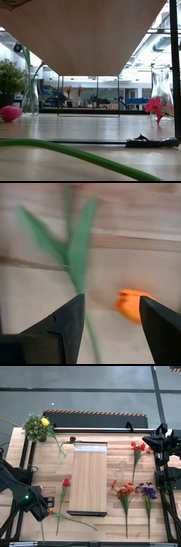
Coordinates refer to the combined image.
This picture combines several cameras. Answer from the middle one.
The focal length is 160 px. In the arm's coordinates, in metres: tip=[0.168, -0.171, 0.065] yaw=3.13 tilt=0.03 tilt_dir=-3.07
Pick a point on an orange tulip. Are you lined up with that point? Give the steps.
Orange tulip: pixel (131, 303)
Going straight down, the gripper lands at: (107, 268)
Gap right in the image ≈ 0.026 m
Gap up in the image ≈ -0.036 m
Image right, in the arm's axes = (cos(yaw), sin(yaw)) = (cos(3.13), sin(3.13)) = (-1.000, 0.012)
Image up, in the arm's axes = (-sin(yaw), cos(yaw)) = (-0.012, -1.000)
Move = gap right * image right + gap up * image up = 0.026 * (-1.000, 0.012) + (-0.036) * (-0.012, -1.000) = (-0.026, 0.036) m
New position = tip + move = (0.168, -0.171) + (-0.026, 0.036) = (0.142, -0.135) m
Length of the move = sqrt((-0.026)^2 + 0.036^2) = 0.044 m
Lined up (within 0.02 m)? 0.044 >= 0.02, so no
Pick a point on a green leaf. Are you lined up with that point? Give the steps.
Green leaf: pixel (78, 248)
Going straight down, the gripper lands at: (107, 268)
Gap right in the image ≈ -0.030 m
Gap up in the image ≈ 0.022 m
Image right, in the arm's axes = (cos(yaw), sin(yaw)) = (cos(3.13), sin(3.13)) = (-1.000, 0.012)
Image up, in the arm's axes = (-sin(yaw), cos(yaw)) = (-0.012, -1.000)
Move = gap right * image right + gap up * image up = -0.030 * (-1.000, 0.012) + 0.022 * (-0.012, -1.000) = (0.030, -0.022) m
New position = tip + move = (0.168, -0.171) + (0.030, -0.022) = (0.198, -0.193) m
Length of the move = sqrt(0.030^2 + (-0.022)^2) = 0.037 m
Lined up (within 0.02 m)? 0.037 >= 0.02, so no
